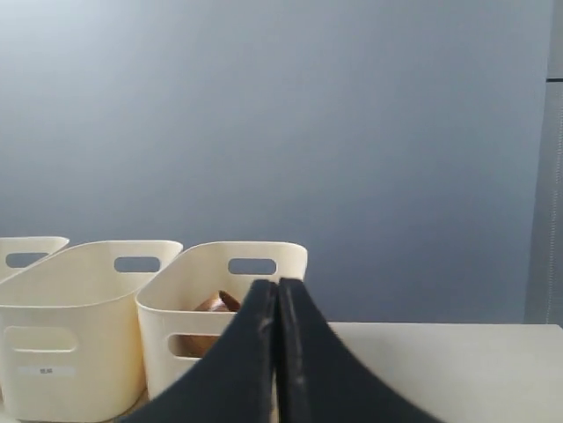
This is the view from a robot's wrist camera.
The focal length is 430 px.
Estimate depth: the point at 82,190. ~101.8cm.
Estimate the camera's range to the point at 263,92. ~92.4cm.
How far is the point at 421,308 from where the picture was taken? ~97.7cm.
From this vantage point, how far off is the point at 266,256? ~66.2cm.
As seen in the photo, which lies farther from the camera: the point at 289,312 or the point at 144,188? The point at 144,188.
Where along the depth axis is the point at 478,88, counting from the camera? ~88.0cm.
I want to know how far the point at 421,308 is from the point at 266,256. ~48.9cm.
